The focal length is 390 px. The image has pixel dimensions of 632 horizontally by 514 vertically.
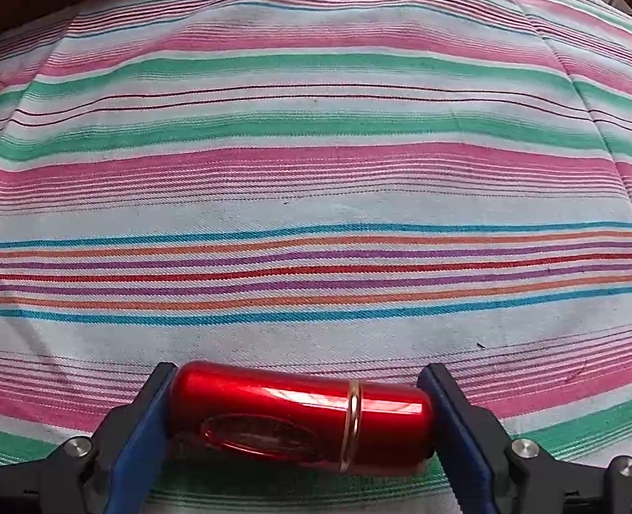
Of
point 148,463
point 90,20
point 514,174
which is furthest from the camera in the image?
point 90,20

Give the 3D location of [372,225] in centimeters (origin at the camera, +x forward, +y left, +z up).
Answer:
(14.1, -2.1, 1.1)

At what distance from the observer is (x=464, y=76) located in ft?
0.59

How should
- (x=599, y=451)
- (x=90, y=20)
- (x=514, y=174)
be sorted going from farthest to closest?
(x=90, y=20)
(x=514, y=174)
(x=599, y=451)

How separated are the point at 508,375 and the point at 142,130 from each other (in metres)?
0.18

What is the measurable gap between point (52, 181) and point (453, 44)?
22.3 cm

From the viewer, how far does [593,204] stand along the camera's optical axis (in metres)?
0.15

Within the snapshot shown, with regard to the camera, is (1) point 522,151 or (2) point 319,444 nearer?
(2) point 319,444

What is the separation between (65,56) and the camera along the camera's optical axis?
0.601 ft

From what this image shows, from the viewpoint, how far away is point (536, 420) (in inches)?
4.36

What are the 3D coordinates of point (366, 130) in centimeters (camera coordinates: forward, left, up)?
(16.0, -2.2, 5.4)

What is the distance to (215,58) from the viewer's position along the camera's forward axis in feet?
0.58

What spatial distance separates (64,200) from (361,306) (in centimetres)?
13.0

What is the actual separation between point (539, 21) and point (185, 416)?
1.059 ft

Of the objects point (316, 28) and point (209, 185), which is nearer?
point (209, 185)

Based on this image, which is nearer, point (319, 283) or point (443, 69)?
point (319, 283)

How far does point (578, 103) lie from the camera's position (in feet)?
0.60

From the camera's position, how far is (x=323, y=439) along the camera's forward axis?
90 mm

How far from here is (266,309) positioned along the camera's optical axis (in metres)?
0.13

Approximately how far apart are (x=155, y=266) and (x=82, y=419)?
0.199 feet

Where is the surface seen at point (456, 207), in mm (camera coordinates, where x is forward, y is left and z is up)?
(146, -55, 19)

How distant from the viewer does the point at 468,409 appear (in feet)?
0.29

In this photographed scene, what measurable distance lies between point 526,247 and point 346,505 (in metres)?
0.12
